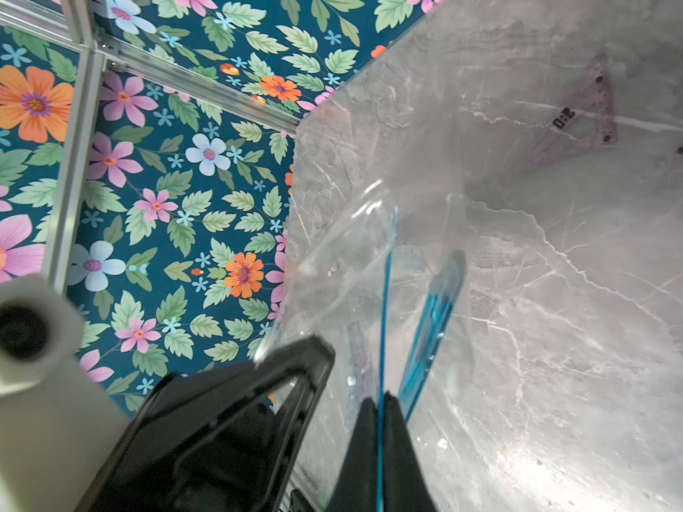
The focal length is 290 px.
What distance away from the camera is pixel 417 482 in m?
0.060

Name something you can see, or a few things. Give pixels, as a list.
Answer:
- thin blue ruler (383, 319)

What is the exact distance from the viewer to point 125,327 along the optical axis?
24.96 inches

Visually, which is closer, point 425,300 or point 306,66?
point 425,300

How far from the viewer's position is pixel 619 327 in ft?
0.629

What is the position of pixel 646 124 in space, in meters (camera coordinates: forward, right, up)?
(0.186, 0.227, 0.091)

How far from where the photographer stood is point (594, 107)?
0.215m

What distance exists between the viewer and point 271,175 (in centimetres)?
78.7

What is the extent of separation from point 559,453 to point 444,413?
0.112 m

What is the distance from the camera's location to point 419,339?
1.143 ft

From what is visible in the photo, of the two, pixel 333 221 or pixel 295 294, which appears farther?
pixel 295 294

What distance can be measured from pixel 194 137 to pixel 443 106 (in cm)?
58.1

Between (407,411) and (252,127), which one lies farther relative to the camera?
(252,127)

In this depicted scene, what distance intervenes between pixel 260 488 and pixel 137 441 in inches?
2.03

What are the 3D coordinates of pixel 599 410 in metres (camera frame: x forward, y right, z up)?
(0.198, 0.195, -0.109)

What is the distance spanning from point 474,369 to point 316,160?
0.504 meters

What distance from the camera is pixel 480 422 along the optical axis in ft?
0.904

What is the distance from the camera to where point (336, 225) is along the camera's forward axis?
21.19 inches
